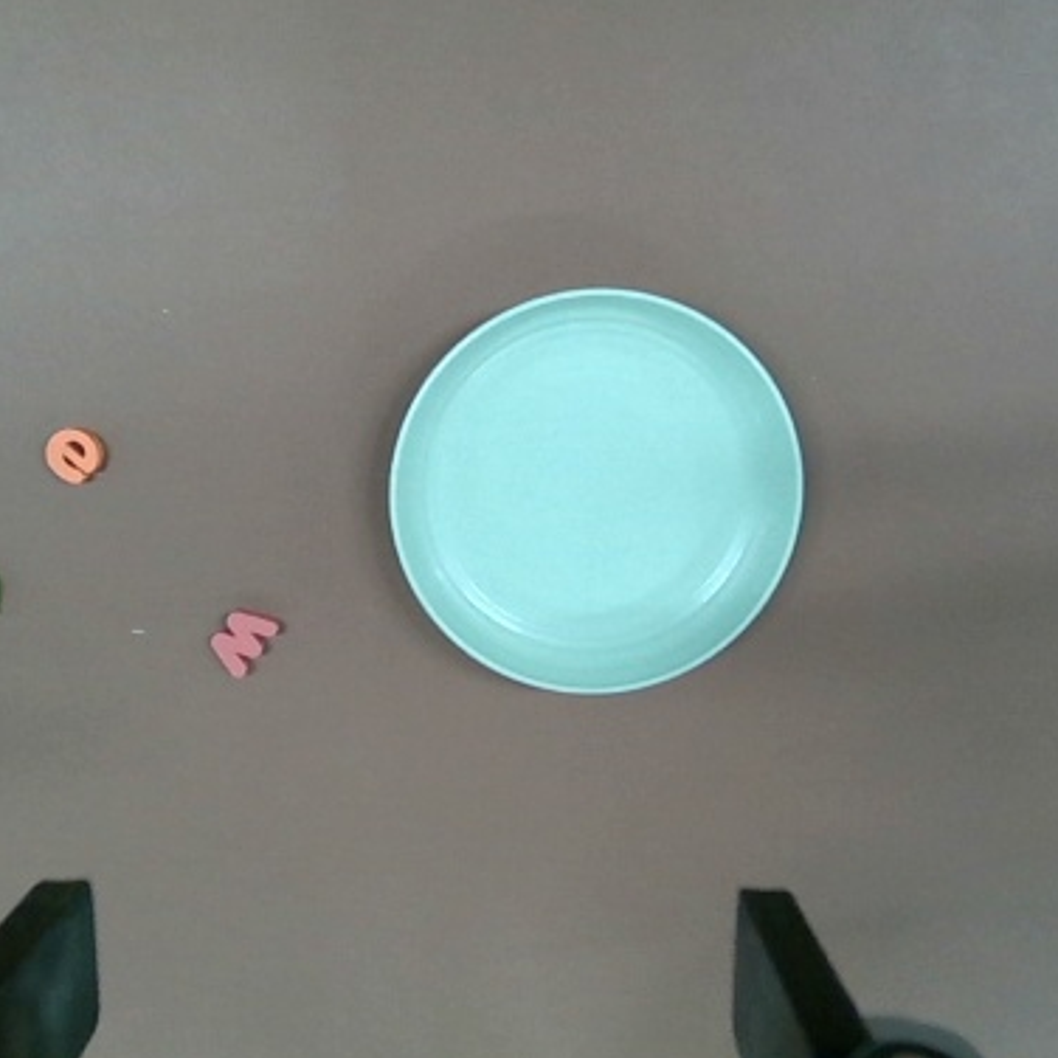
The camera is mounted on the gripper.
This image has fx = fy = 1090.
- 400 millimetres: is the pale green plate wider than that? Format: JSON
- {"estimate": false}
